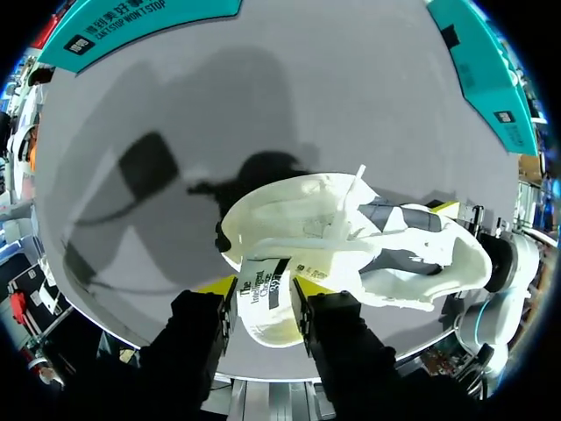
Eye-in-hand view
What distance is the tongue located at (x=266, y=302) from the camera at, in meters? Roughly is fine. 0.11 m.
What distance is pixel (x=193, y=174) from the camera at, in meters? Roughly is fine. 0.18 m.
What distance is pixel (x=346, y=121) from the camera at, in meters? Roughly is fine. 0.17 m.
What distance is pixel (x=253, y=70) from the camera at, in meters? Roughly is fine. 0.16 m.
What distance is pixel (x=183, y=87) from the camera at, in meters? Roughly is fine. 0.16 m.
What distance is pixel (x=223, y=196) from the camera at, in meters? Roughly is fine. 0.19 m.
